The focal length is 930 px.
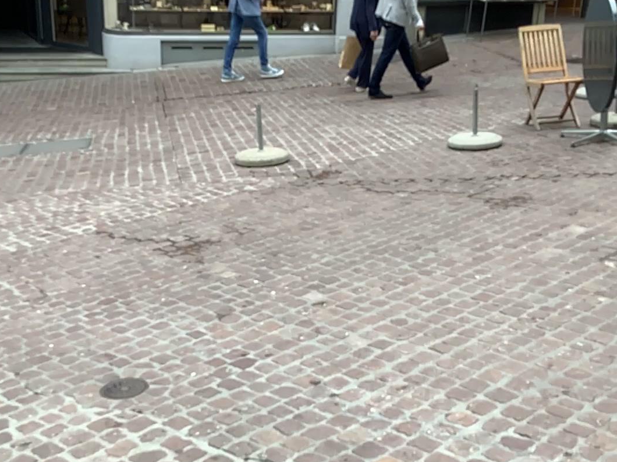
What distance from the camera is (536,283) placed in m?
4.51

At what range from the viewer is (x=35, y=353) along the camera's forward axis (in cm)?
402

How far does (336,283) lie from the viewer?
4.65 meters

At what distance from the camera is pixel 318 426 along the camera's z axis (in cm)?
320

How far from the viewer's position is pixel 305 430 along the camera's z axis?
3.18m

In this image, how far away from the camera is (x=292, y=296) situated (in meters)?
4.50

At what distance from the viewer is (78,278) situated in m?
4.97
